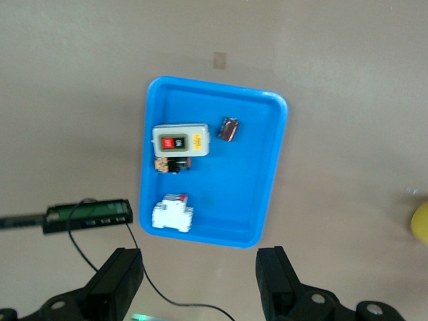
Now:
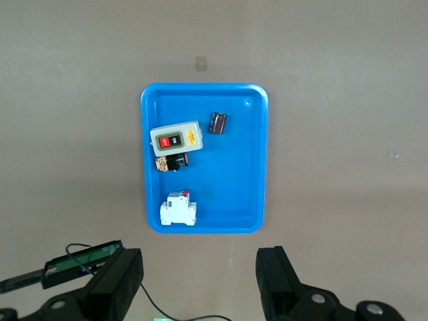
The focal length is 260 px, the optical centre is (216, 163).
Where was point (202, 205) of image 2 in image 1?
[199, 211]
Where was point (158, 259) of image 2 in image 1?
[145, 258]
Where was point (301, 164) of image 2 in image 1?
[310, 184]
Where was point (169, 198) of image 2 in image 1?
[165, 201]
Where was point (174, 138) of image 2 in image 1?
[178, 140]
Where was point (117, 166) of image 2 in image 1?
[113, 158]
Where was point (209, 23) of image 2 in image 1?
[236, 15]
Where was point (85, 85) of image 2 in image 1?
[89, 66]
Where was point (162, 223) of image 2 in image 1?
[154, 225]
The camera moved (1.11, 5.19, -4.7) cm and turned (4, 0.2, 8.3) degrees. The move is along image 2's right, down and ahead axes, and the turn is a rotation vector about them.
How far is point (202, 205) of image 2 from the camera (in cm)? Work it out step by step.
In image 1: (199, 211)
Lens distortion: small
Corrected for the turn = (199, 211) rotated by (-4, -0.2, -8.3) degrees = (206, 232)
Disparity in y = 232 - 205 = 27 px
Pixels from centre = 232 - 163 = 69 px
Depth = (focal length * move down - pixels from centre * move ahead) / disparity = (260 * 5.19 - 69 * (-4.7)) / 27 = (1349.4 - (-324.3)) / 27 = 1673.7 / 27 = 62.0 cm
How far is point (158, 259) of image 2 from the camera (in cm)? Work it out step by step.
In image 1: (145, 258)
Lens distortion: small
Corrected for the turn = (145, 258) rotated by (-4, -0.2, -8.3) degrees = (158, 289)
Disparity in y = 289 - 259 = 30 px
Pixels from centre = 289 - 163 = 126 px
Depth = (focal length * move down - pixels from centre * move ahead) / disparity = (260 * 5.19 - 126 * (-4.7)) / 30 = (1349.4 - (-592.2)) / 30 = 1941.6 / 30 = 64.7 cm
